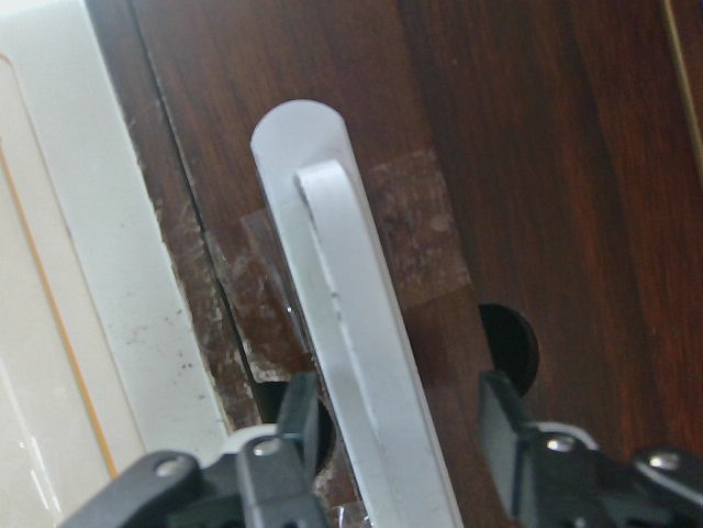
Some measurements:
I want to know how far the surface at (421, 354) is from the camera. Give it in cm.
17.3 centimetres
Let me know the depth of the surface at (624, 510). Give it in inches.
3.8 inches
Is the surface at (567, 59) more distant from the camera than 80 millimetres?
Yep
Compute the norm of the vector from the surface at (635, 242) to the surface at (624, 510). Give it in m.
0.121 metres
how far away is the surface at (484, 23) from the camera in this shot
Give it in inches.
7.0 inches
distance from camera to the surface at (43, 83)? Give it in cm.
16.1 centimetres
